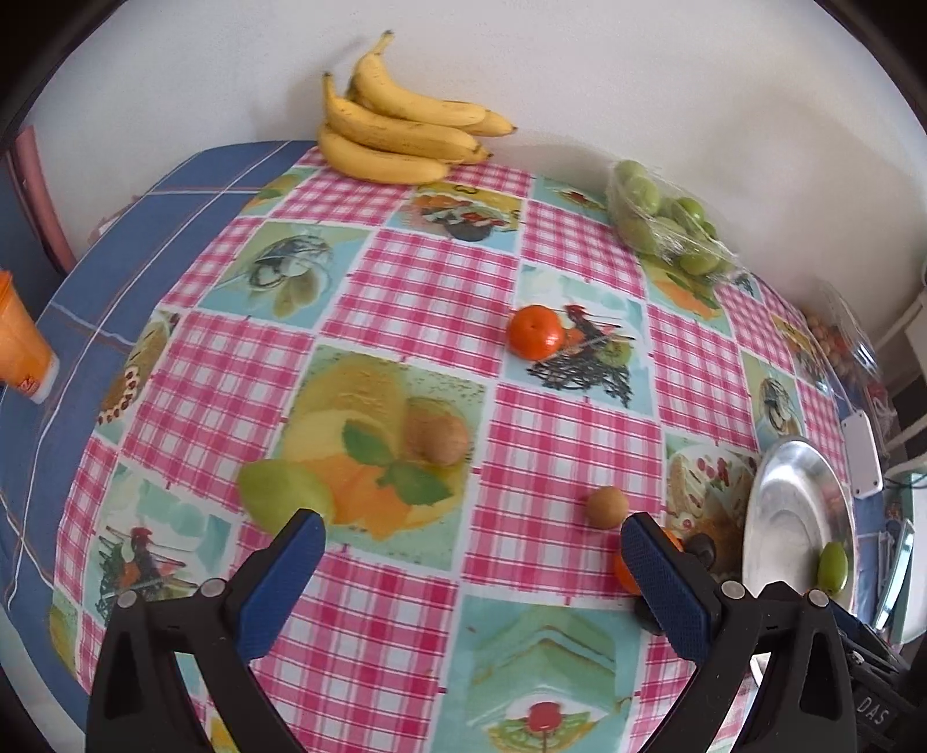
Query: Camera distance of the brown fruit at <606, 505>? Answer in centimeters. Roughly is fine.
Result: about 18 centimeters
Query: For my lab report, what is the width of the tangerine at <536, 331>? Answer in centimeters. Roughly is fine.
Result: about 4 centimeters
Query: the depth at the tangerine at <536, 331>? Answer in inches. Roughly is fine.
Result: about 9 inches
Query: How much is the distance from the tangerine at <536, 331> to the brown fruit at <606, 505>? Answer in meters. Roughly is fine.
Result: about 0.11 meters
